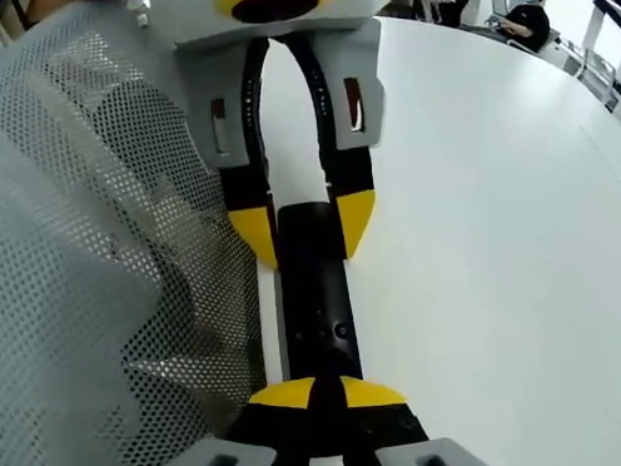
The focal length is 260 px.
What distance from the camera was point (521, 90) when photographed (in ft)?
1.023

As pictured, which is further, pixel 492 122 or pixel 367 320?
pixel 492 122

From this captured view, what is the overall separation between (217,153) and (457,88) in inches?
13.60

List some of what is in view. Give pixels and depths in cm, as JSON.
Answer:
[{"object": "remote control", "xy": [317, 303], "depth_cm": 13.9}]

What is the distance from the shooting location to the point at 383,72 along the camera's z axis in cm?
30.8

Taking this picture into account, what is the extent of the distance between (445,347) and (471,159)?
17.7 cm

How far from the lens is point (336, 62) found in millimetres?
98

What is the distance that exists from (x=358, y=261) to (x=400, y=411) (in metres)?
0.108

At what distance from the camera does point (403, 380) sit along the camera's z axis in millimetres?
126

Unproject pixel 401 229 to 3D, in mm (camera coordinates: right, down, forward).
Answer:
(63, -3, 177)

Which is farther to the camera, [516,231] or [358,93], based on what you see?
[516,231]

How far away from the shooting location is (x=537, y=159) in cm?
21.4

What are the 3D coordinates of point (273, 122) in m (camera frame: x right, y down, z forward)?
(-0.038, -0.113, 0.249)

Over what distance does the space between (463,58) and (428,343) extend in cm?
52.2

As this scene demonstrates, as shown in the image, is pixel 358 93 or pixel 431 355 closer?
pixel 358 93

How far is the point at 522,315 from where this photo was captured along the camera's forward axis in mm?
135

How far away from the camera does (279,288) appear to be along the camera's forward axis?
0.157 m

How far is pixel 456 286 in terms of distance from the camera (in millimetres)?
152
